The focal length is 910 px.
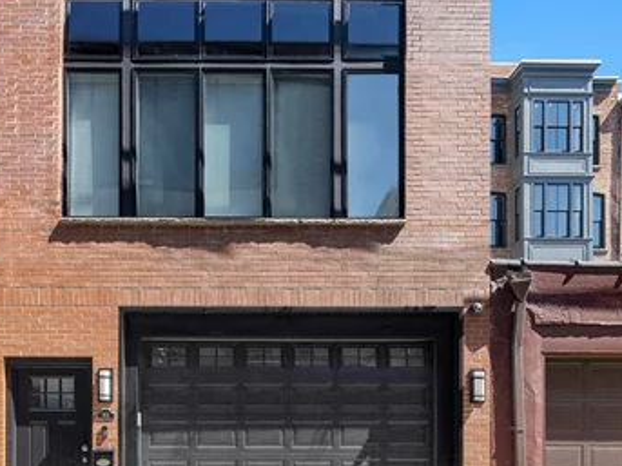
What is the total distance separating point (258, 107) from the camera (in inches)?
486

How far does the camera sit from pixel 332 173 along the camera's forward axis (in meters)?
12.4

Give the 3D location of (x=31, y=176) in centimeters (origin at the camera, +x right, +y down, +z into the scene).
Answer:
(-370, -74, 1181)

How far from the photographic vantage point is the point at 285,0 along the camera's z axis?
12.2m

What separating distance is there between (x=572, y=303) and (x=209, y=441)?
5.24 m

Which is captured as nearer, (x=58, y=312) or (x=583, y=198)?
(x=58, y=312)

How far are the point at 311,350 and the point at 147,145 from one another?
358cm

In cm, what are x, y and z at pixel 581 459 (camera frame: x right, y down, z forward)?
(369, 310, 1324)

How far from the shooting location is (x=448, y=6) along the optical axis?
1222 centimetres

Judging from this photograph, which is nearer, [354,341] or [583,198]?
[354,341]

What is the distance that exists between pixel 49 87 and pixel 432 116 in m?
5.12

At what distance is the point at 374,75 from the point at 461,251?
103 inches

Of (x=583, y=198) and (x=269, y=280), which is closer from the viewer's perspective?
(x=269, y=280)

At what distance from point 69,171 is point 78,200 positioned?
0.41 m

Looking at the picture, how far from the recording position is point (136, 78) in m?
12.1

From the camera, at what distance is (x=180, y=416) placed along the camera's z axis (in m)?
12.6

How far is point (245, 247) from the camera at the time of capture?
39.8 ft

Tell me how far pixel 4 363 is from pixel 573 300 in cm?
764

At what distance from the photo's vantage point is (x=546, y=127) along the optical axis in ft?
128

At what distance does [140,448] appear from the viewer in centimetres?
1244

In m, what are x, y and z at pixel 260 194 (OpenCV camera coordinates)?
(-0.69, -0.52, 12.31)
